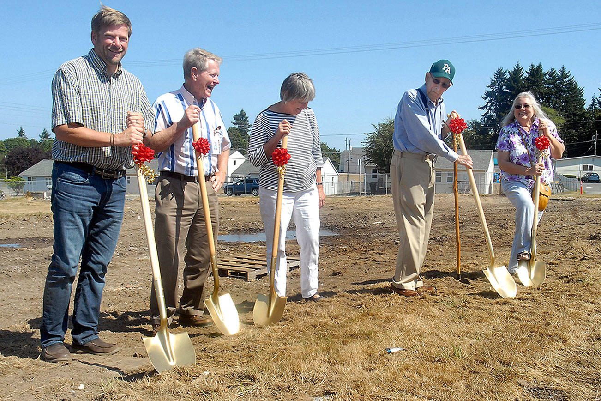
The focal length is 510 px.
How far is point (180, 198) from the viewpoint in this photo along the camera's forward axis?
4.19m

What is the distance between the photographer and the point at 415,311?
4.39 metres

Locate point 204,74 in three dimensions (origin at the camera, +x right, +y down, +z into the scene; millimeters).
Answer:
(-775, -1017, 4137)

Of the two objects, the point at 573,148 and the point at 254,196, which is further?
the point at 573,148

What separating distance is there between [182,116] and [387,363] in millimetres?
2425

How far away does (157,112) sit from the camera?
4.16 metres

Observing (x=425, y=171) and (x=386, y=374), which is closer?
(x=386, y=374)

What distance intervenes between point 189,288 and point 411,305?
1975 millimetres

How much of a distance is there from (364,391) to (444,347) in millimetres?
884

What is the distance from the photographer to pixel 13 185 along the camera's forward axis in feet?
141

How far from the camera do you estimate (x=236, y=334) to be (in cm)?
402

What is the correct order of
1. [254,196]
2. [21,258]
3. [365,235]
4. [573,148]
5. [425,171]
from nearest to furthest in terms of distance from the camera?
1. [425,171]
2. [21,258]
3. [365,235]
4. [254,196]
5. [573,148]

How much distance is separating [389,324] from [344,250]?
199 inches

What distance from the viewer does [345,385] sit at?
2.94 metres

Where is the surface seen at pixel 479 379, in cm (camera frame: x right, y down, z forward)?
(103, 103, 296)

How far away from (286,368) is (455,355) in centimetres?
110

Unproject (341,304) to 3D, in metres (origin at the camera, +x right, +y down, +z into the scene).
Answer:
(0.38, 0.97, 4.82)

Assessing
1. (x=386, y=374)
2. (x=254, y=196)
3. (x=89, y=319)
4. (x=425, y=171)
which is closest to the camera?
(x=386, y=374)

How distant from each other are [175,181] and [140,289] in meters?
2.34

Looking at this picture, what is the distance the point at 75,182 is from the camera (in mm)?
3404

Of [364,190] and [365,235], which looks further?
[364,190]

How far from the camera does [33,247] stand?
418 inches

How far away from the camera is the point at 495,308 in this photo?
4.44m
